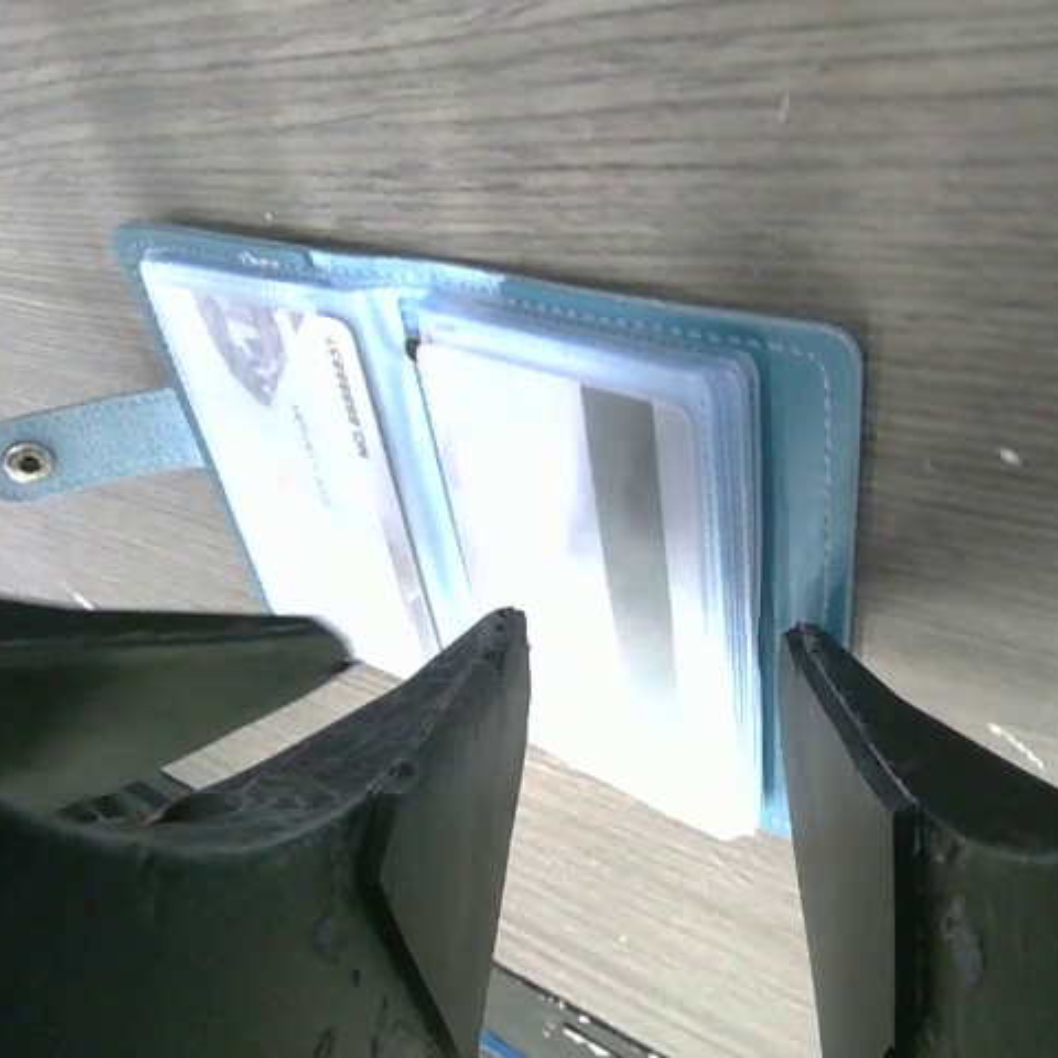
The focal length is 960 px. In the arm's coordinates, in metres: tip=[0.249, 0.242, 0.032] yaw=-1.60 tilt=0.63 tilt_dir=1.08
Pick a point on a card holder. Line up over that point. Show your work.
Card holder: pixel (488, 439)
Going straight down, the gripper lands at: (671, 620)
Gap right in the image ≈ -0.035 m
Gap up in the image ≈ 0.022 m
Image right, in the arm's axes = (cos(yaw), sin(yaw)) = (cos(-1.60), sin(-1.60)) = (-0.029, -1.000)
Image up, in the arm's axes = (-sin(yaw), cos(yaw)) = (1.000, -0.029)
Move = gap right * image right + gap up * image up = -0.035 * (-0.029, -1.000) + 0.022 * (1.000, -0.029) = (0.023, 0.034) m
Goal = tip + move = (0.249, 0.242) + (0.023, 0.034) = (0.272, 0.276) m
Distance to move = sqrt(0.023^2 + 0.034^2) = 0.041 m
Lined up already (within 0.02 m)? 0.041 >= 0.02, so no
